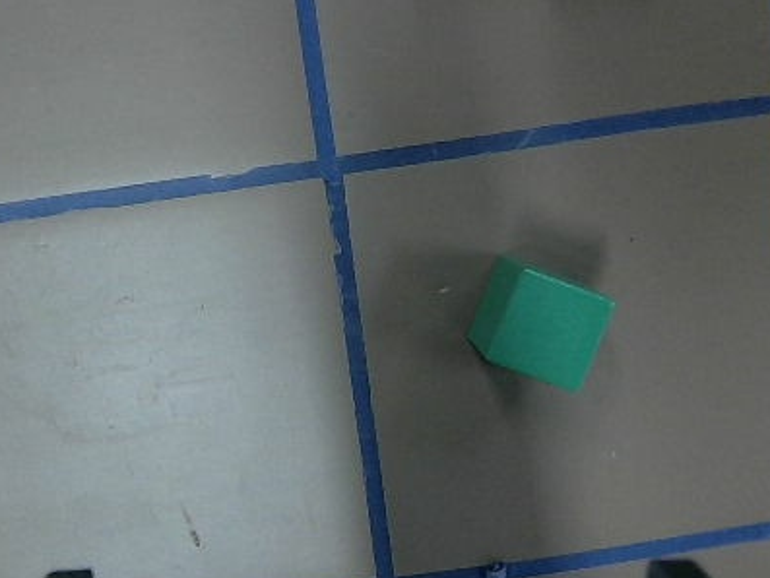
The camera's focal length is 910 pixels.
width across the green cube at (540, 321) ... 6.7 centimetres
